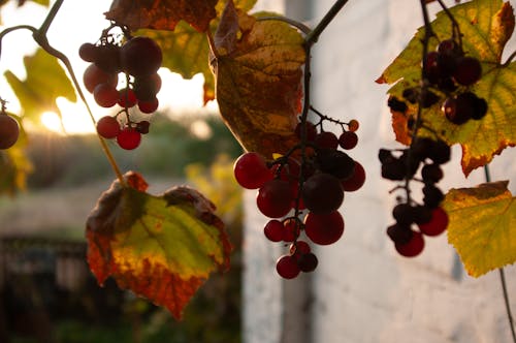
The length of the grape cluster @ (304,191) is what? approx. 6.0 cm
Estimate the grape cluster @ (304,191)'s real width, not how big it looks in the image. approx. 4.2 cm
What's the z-distance of the grape @ (140,56) from the camera? approx. 33.6 cm
Could you check which is nearer to the camera, the red grape @ (322,193) or the thin twig @ (287,21)? the red grape
